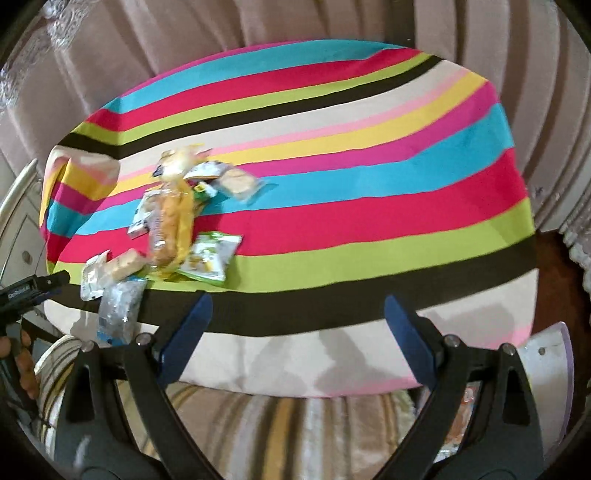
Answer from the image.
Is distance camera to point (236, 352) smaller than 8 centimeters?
no
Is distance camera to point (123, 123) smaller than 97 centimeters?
yes
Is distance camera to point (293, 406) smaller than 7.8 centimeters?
no
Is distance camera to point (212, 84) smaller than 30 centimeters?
no
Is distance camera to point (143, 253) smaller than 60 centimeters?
yes
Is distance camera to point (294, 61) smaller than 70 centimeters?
yes
